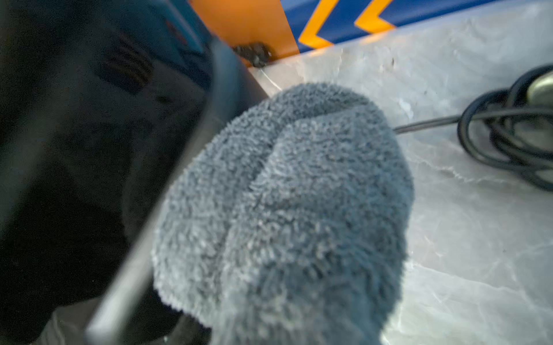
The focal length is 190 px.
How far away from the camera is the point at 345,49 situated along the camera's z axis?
27.4 centimetres

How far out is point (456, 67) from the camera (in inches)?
8.08

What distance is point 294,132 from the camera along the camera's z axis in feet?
0.200

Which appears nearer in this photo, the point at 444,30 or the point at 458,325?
the point at 458,325

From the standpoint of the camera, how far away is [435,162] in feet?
0.622

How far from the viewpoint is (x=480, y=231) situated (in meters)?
0.162

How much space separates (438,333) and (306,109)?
0.691 feet

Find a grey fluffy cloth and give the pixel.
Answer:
(284, 209)

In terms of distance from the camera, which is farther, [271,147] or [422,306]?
[422,306]

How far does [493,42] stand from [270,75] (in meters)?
0.262

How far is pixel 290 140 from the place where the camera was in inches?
2.37

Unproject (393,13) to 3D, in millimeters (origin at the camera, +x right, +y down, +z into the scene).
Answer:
(159, -188, 251)

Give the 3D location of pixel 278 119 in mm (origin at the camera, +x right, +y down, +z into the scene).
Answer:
(3, -15, 63)

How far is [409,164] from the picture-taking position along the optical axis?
199 mm

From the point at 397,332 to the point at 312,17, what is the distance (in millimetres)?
352

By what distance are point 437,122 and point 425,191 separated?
0.221ft

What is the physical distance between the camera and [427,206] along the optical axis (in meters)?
0.183

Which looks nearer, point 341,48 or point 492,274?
point 492,274
